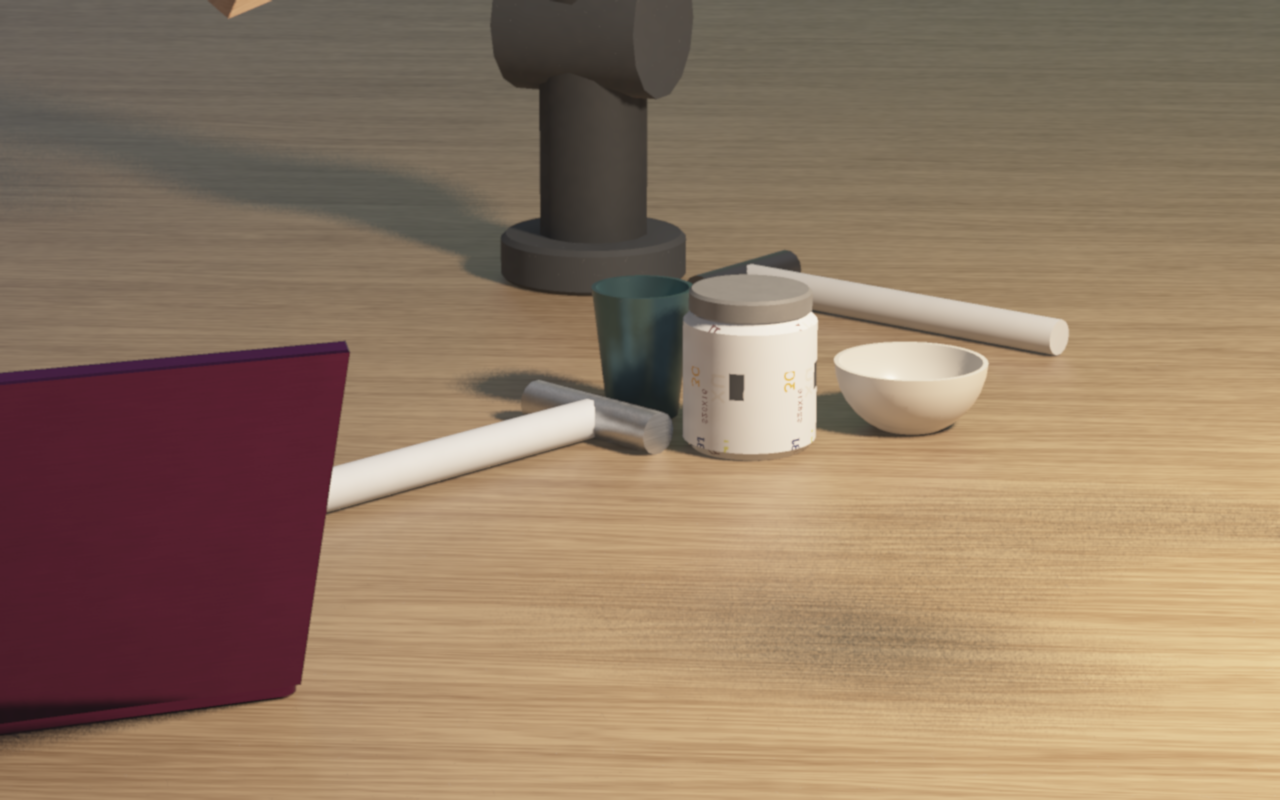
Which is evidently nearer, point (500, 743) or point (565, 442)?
point (500, 743)

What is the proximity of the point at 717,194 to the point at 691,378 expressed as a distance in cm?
79.3

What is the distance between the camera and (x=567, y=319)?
2.31m

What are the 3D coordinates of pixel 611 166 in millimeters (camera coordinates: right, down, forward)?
(-21, -176, 2376)

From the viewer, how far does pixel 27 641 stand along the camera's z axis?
1474 mm

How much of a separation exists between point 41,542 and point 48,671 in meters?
0.09

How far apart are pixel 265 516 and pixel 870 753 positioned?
0.30m

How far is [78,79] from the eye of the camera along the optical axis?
3.30m

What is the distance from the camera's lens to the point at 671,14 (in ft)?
7.78

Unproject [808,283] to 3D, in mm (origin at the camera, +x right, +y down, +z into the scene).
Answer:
(124, -86, 2320)

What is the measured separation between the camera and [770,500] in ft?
6.16

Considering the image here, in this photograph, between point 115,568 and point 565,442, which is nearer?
point 115,568

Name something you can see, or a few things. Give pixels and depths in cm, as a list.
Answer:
- hammer (504,442): 193.3 cm
- cup (642,339): 201.7 cm

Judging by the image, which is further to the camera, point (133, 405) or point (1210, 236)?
point (1210, 236)

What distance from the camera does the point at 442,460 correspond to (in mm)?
1898

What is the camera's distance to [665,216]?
2.65 m

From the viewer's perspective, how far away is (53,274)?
2.44 meters

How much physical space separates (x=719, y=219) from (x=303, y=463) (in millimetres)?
1219
